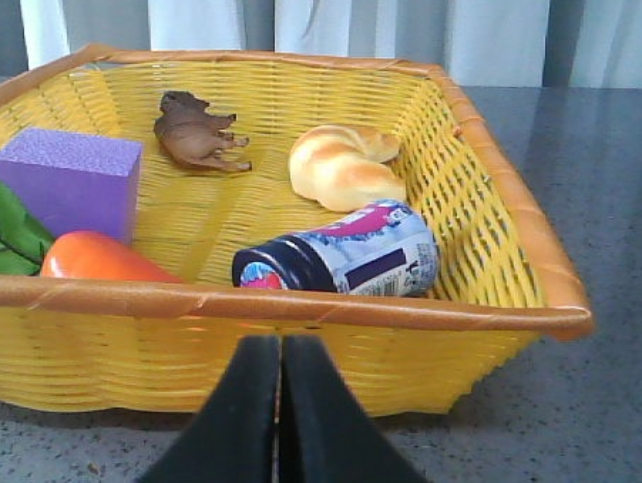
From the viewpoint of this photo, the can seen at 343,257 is 29.1 centimetres away.
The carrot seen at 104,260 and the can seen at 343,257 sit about 9.8 centimetres from each other.
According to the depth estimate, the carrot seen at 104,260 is 28.2 centimetres from the camera.
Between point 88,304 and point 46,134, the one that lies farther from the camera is point 46,134.
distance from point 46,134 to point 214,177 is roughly 14.5 centimetres
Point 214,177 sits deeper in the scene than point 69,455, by 22.2 centimetres.
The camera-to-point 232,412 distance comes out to 8.6 centimetres.
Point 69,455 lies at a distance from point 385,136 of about 31.9 centimetres.
